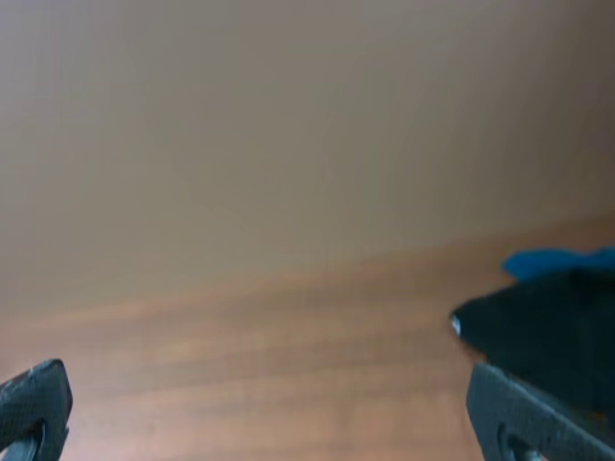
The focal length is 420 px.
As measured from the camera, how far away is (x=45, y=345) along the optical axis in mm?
647

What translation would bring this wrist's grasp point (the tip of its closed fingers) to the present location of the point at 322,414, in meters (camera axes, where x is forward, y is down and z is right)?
(0.317, 0.147, 0.021)

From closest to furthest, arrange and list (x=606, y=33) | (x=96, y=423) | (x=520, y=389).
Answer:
(x=520, y=389) → (x=96, y=423) → (x=606, y=33)

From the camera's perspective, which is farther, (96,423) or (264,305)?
(264,305)

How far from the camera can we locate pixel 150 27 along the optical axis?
0.509m

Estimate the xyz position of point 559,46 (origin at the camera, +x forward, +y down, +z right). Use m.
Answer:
(0.525, -0.225, 0.306)

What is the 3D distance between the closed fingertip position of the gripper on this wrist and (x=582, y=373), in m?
0.394

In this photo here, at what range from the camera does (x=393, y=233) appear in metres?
0.651

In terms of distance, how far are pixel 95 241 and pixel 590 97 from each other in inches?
29.28

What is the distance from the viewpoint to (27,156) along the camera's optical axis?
59.3 centimetres

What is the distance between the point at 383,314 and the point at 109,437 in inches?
13.66

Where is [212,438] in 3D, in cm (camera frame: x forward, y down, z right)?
(41.1, 21.0, -9.6)

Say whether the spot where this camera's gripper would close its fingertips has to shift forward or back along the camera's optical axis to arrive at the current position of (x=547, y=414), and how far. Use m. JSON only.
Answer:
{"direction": "back", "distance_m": 0.022}

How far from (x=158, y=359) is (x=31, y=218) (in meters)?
0.329

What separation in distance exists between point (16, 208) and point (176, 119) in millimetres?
318

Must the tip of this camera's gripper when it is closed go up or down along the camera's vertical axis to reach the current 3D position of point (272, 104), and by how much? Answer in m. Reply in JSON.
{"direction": "up", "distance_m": 0.205}

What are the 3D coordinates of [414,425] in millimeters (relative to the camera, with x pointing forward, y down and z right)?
(377, 175, 95)

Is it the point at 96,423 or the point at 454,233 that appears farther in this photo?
the point at 454,233

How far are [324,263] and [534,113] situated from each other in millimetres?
359

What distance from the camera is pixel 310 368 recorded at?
47.2 centimetres

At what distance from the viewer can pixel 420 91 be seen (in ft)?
1.811

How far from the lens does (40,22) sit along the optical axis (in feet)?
1.656

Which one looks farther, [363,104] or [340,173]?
[340,173]

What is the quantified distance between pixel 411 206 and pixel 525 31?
10.18 inches

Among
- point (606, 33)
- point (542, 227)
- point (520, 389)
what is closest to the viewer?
point (520, 389)

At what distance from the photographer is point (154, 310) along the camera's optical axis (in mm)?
669

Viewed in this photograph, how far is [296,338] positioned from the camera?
52.5cm
